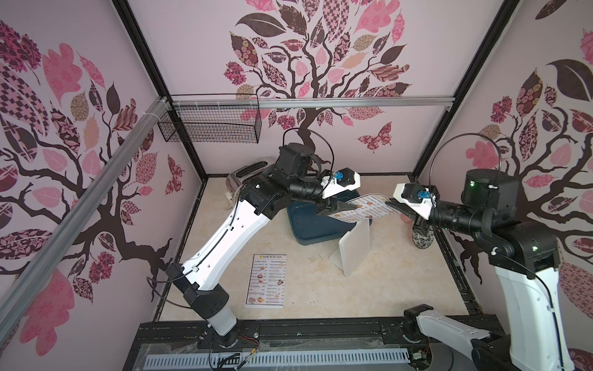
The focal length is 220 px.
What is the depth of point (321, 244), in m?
0.964
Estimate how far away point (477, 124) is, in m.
0.807
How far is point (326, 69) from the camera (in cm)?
86.5
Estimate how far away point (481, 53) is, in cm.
79.7
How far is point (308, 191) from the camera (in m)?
0.510
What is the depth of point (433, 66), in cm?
88.9
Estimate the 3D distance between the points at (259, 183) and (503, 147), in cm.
82.4
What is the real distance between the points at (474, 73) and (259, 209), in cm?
97.6
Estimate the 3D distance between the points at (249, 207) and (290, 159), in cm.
12.4
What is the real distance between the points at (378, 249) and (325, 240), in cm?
23.0
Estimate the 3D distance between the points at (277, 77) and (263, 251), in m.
0.712
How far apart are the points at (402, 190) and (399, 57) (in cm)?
66.5
